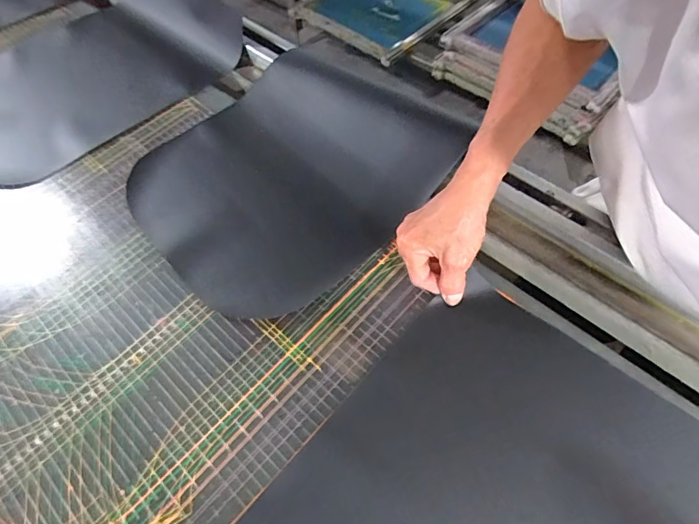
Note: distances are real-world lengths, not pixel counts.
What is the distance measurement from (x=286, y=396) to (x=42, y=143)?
508 millimetres

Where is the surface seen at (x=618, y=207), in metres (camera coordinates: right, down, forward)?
(0.255, -0.052, 0.429)

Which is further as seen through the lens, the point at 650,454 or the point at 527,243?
the point at 527,243

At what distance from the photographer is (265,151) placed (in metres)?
0.57

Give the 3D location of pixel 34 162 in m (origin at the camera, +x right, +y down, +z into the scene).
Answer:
(-0.437, -0.138, 0.554)

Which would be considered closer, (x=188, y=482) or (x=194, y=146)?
(x=188, y=482)

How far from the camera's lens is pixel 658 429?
39.2 cm

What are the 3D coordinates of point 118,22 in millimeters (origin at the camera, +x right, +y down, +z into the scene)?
(-391, -404, 687)

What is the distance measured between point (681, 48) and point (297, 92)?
0.45 m

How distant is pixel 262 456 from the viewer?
38.0 cm

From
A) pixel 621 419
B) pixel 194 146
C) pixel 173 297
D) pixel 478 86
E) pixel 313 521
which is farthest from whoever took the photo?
pixel 478 86

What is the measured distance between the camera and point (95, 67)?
648 millimetres

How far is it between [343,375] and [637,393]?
269 mm

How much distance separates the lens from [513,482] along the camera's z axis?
0.37 m

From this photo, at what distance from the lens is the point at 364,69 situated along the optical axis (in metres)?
1.73

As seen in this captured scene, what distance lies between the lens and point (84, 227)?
50.5 cm

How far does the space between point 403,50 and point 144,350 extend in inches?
54.45

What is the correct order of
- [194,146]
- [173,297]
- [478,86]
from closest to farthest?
[173,297] → [194,146] → [478,86]

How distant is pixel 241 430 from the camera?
1.281 feet

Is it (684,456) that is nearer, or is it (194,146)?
(684,456)

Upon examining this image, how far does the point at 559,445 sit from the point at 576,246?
20.8 cm

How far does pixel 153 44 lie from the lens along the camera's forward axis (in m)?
0.68

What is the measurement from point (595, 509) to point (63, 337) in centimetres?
52.6
